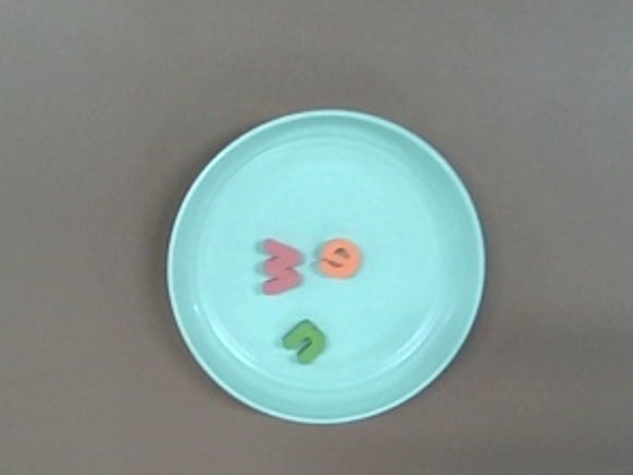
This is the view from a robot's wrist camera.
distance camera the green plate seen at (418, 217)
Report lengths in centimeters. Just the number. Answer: 54
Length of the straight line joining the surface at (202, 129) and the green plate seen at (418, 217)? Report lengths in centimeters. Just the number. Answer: 15
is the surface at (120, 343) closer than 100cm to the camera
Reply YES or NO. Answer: YES.
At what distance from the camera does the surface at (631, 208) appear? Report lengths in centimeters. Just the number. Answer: 56
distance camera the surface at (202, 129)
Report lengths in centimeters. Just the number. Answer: 53
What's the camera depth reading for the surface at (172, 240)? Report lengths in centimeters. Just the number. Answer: 51
